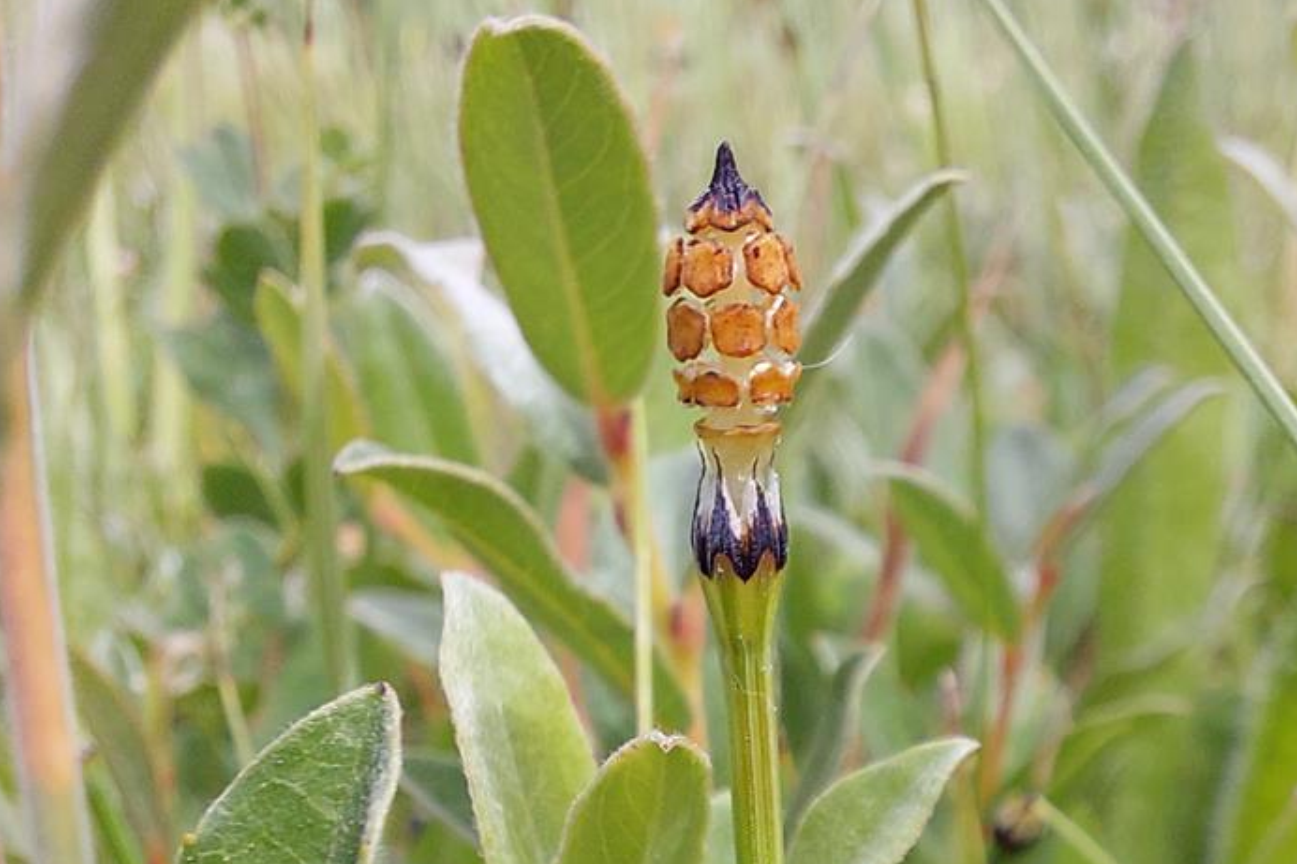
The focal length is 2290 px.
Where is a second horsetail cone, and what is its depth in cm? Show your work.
Position in the image: (733, 368)
Endpoints: (724, 143), (743, 580)
Span in the image = √((743 − 724)² + (580 − 143)²) = 437 px
Physical span ≈ 1.5 cm
Depth = focal length × physical span / span in the image = 2290 × 1.5 / 437 = 7.9 cm
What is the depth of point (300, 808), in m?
0.089
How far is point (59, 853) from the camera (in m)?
0.107
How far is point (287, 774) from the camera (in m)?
0.089
